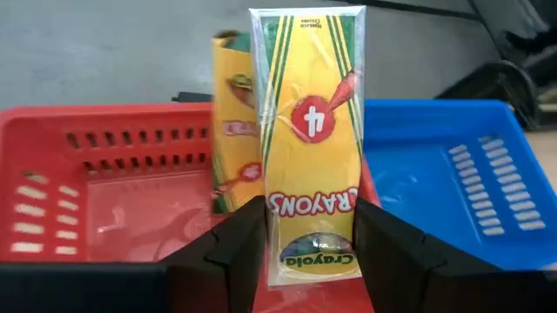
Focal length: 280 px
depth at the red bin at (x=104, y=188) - 0.150 m.
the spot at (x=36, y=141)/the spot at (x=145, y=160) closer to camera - The spot at (x=36, y=141).
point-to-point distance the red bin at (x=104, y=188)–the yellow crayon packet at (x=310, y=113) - 0.121 m.
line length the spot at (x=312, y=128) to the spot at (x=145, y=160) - 0.097 m.
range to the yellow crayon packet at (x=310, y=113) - 0.101 m.
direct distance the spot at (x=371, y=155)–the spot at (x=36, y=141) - 0.200 m.
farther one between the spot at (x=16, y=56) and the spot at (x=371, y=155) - The spot at (x=16, y=56).
